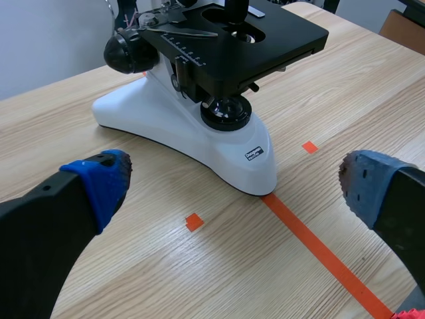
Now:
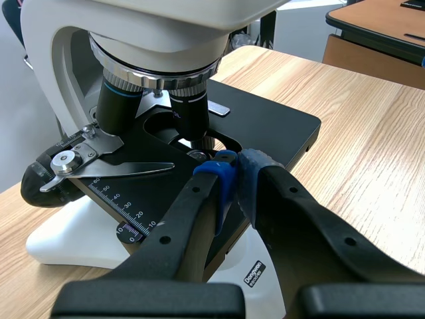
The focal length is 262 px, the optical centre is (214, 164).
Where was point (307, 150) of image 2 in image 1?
[312, 51]
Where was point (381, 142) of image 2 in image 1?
[397, 105]
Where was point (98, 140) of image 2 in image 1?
[169, 14]
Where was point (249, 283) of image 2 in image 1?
[248, 157]
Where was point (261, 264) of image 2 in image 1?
[260, 149]
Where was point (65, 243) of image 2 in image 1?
[121, 109]
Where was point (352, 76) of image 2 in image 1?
[395, 47]
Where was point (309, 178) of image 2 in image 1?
[321, 117]
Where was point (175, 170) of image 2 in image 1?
[218, 38]
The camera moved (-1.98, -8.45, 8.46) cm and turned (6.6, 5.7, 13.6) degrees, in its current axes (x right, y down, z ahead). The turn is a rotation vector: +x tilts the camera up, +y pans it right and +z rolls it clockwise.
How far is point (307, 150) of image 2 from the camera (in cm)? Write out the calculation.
In image 1: (312, 51)
Lens distortion: small
With the camera's turn undone = (312, 51) rotated by (-6.6, -5.7, -13.6) degrees = (256, 72)
Shift in y = 72 − 150 = -78 px
Pixels from centre = 72 − 164 = -92 px
Depth = (focal length × move down − pixels from centre × move ahead) / shift = (262 × (-8.45) − (-92) × 8.46) / (-78) = (-2213.9 − (-778.32)) / (-78) = -1435.58 / (-78) = 18.4 cm
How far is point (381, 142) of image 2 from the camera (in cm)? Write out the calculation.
In image 1: (397, 105)
Lens distortion: small
With the camera's turn undone = (397, 105) rotated by (-6.6, -5.7, -13.6) degrees = (343, 103)
Shift in y = 103 − 142 = -39 px
Pixels from centre = 103 − 164 = -61 px
Depth = (focal length × move down − pixels from centre × move ahead) / shift = (262 × (-8.45) − (-61) × 8.46) / (-39) = (-2213.9 − (-516.06)) / (-39) = -1697.84 / (-39) = 43.5 cm
